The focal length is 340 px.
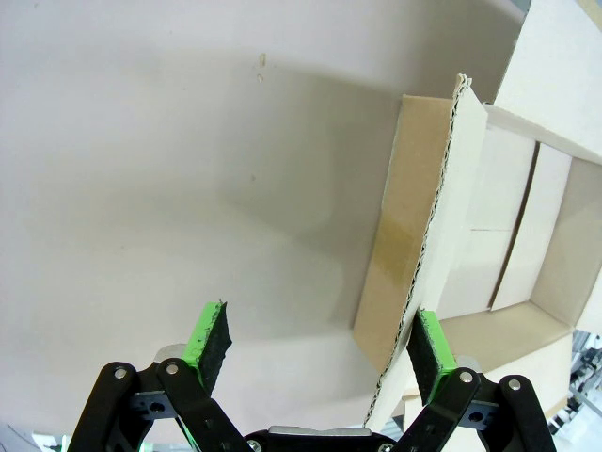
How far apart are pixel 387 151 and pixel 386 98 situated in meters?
0.047

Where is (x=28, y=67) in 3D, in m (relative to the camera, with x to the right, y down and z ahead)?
(-0.202, -0.121, 0.173)

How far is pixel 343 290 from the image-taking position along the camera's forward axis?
33.5 centimetres

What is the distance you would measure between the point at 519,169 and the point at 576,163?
0.154 meters

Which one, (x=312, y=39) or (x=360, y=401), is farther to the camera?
(x=360, y=401)

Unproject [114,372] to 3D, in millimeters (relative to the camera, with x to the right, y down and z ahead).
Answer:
(-57, 43, 87)

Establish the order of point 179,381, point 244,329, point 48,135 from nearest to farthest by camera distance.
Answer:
point 179,381
point 48,135
point 244,329

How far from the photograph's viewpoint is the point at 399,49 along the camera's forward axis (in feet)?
0.855

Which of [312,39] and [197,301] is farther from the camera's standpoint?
[197,301]

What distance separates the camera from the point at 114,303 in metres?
0.263

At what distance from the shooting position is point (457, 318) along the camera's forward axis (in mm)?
410

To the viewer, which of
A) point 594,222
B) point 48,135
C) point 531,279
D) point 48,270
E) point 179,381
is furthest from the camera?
point 531,279

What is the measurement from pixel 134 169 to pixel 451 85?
0.961ft

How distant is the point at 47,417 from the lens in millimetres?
280

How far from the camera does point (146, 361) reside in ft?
0.962

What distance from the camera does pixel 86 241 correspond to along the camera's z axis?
0.778ft

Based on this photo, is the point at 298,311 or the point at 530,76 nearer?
the point at 530,76

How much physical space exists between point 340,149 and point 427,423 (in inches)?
9.30

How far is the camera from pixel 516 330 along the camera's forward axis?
15.28 inches

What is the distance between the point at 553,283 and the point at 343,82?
1.485 ft

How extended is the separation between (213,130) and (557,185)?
1.544 ft

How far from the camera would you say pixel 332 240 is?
0.309 m

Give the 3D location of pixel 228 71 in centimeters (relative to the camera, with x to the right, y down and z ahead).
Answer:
(-5.4, -11.7, 22.8)
